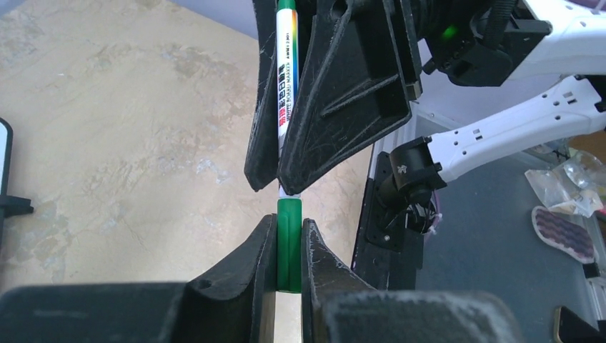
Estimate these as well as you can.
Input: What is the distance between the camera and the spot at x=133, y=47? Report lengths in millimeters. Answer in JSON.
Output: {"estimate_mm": 576}
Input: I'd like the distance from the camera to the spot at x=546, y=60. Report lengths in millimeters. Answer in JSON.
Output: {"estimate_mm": 257}
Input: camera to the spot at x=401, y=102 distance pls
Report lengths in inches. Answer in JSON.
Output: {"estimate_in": 6.1}
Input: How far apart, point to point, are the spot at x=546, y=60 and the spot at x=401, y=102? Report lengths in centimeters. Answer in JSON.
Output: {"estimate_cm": 19.4}
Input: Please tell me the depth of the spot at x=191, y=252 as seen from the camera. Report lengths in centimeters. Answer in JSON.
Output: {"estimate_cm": 43.4}
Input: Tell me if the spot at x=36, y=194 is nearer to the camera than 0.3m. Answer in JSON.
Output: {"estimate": false}
